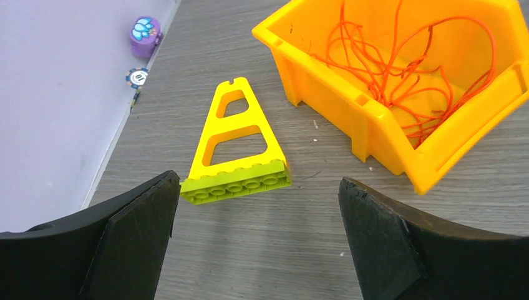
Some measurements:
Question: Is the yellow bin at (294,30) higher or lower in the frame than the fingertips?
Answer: The yellow bin at (294,30) is higher in the frame.

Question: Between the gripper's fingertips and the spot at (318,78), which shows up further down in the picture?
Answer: The gripper's fingertips are further down in the picture.

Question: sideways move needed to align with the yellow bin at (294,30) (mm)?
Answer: Roughly 31 mm right.

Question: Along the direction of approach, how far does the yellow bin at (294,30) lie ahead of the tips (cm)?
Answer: 16.1 cm more.

